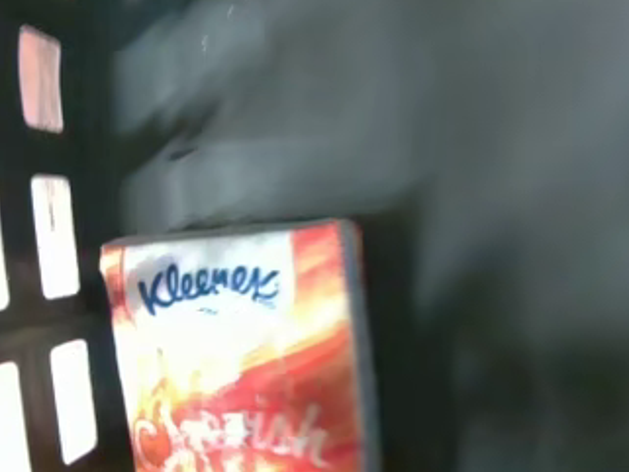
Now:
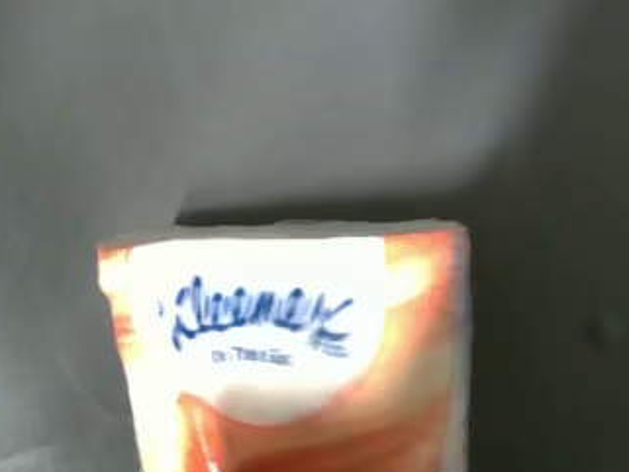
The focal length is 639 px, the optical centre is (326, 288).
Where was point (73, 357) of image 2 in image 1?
[445, 232]
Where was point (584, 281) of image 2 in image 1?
out of view
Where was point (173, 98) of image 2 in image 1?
[580, 62]
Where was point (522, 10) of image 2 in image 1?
out of view
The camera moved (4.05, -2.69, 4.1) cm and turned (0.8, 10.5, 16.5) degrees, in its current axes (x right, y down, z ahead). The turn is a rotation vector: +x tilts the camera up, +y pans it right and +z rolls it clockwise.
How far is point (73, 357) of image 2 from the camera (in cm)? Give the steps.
Match in image 1: (445, 232)
Lens distortion: small
Without the rotation = (445, 232) rotated by (-0.8, -10.5, -16.5) degrees = (309, 227)
Disparity in x = 309 − 73 = 236 px
Pixels from centre = 309 − 326 = -17 px
Depth = (focal length × move right − pixels from centre × move ahead) ÷ disparity = (639 × 4.05 − (-17) × 4.1) ÷ 236 = (2587.95 − (-69.7)) ÷ 236 = 2657.65 ÷ 236 = 11.3 cm
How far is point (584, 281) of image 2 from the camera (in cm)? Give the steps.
Match in image 1: out of view, so can't triangulate
Estimated depth ≈ 12.0 cm
